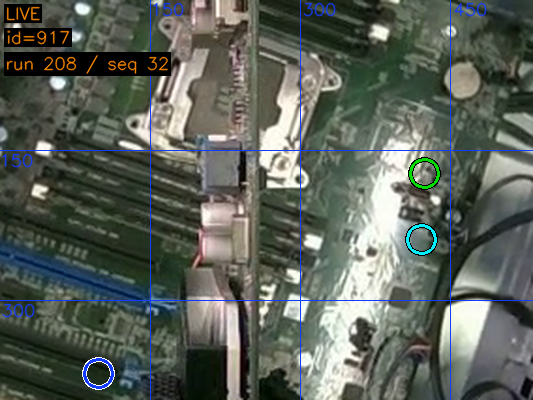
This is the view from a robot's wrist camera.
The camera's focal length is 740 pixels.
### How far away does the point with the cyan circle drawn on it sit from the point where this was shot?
roughly 0.417 m

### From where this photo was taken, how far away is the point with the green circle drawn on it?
roughly 0.415 m

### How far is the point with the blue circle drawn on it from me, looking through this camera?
roughly 0.392 m

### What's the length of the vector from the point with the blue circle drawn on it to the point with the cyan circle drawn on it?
roughly 0.190 m

